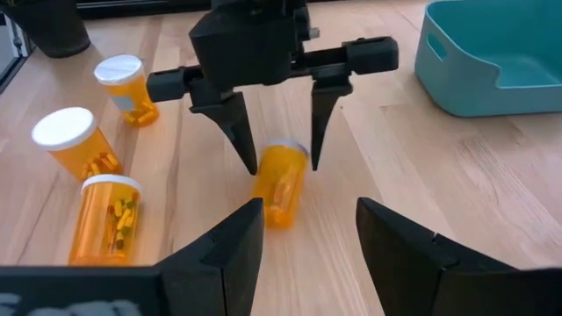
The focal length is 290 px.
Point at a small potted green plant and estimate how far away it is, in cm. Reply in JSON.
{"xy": [47, 18], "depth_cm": 36.5}
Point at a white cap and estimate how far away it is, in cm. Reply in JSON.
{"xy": [65, 127], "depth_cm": 22.8}
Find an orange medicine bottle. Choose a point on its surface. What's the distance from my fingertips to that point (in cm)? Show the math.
Where the fingertips would meet: at (310, 207), depth ≈ 10.9 cm
Orange medicine bottle: at (279, 178), depth ≈ 23.3 cm
Forward = object depth - fingertip depth = 23.3 - 10.9 = 12.4 cm
Right of the fingertips ≈ -1.3 cm
Down from the fingertips ≈ -0.3 cm
Straight-line distance = sqrt(forward^2 + right^2 + down^2) = sqrt(12.4^2 + (-1.3)^2 + (-0.3)^2) = 12.5 cm
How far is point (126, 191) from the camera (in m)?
0.23
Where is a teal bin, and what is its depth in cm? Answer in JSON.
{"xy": [480, 64], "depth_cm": 26.6}
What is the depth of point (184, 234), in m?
0.24
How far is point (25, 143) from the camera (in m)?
0.30
